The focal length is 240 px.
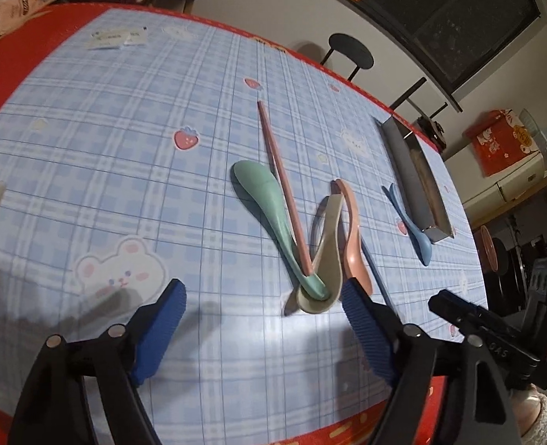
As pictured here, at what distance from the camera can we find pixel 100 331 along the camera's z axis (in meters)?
0.118

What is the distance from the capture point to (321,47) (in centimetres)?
103.5

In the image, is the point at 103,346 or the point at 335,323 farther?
the point at 335,323

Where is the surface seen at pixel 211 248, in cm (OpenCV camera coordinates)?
(-4.8, 2.0, 18.5)

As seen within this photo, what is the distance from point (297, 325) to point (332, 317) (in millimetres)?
41

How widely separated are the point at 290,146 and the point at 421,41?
161.9cm

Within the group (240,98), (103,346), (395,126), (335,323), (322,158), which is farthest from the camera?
(395,126)

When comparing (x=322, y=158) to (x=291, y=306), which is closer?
(x=291, y=306)

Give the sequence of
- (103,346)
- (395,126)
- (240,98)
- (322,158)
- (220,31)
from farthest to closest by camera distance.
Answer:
1. (395,126)
2. (220,31)
3. (322,158)
4. (240,98)
5. (103,346)

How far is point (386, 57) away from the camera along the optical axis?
1.058 meters

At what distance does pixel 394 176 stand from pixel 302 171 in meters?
0.228

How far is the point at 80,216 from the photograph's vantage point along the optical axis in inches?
5.48

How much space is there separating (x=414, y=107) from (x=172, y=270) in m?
1.858

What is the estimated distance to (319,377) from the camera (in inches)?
7.08

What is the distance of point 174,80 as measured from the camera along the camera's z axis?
0.240 metres

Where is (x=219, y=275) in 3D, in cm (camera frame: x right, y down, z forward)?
(-4.1, 4.0, 17.9)

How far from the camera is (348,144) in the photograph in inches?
14.16

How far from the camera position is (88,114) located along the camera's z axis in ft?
0.551

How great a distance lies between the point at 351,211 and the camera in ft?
0.845

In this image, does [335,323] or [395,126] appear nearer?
[335,323]

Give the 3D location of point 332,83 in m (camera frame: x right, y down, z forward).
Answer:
(0.133, -0.306, 0.460)

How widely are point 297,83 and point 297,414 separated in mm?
461

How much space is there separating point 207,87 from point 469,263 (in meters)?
0.708
